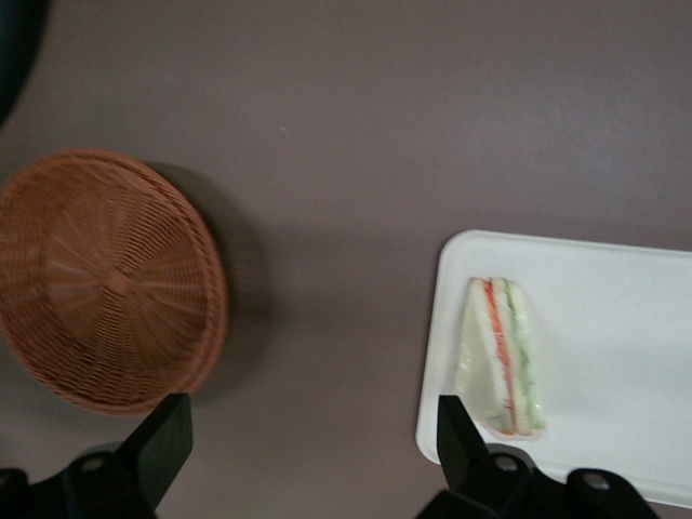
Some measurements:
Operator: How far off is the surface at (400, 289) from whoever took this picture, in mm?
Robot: 445 mm.
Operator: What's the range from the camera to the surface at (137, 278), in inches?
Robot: 18.8 in.
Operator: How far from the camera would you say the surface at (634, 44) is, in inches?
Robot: 14.4 in.
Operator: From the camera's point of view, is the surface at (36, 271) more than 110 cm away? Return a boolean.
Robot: False
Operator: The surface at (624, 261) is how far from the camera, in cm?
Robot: 40.1 cm.
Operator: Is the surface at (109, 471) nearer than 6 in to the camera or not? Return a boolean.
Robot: True
